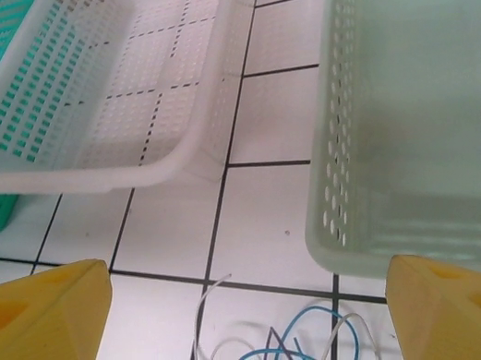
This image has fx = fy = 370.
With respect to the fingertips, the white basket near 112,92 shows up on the left side of the frame.
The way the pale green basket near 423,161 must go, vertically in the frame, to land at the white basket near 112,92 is up.
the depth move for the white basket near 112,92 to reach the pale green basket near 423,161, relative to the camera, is closer
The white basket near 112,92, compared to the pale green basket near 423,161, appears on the left side in the image.
